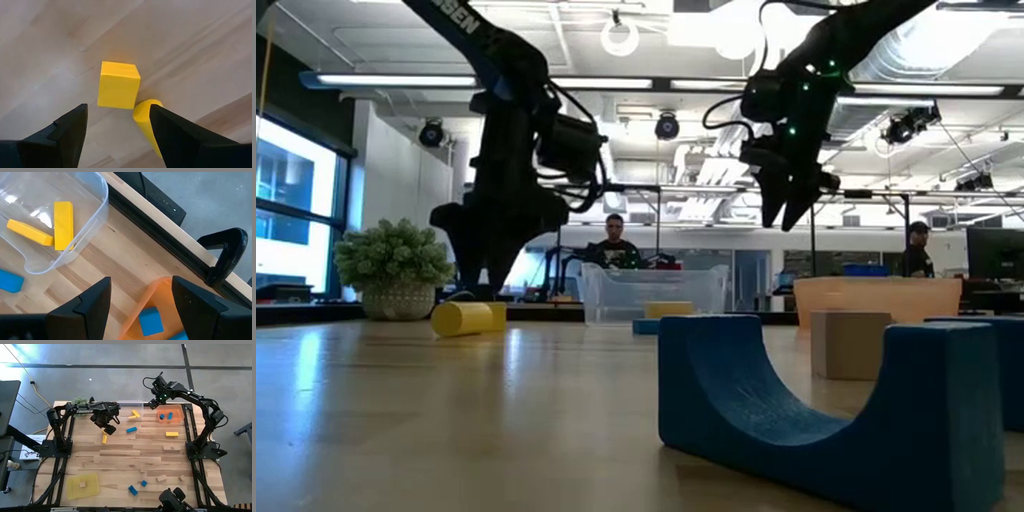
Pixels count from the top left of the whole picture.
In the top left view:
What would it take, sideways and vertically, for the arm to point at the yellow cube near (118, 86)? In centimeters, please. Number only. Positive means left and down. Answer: (0.2, -1.5)
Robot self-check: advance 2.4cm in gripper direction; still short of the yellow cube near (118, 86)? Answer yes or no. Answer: No
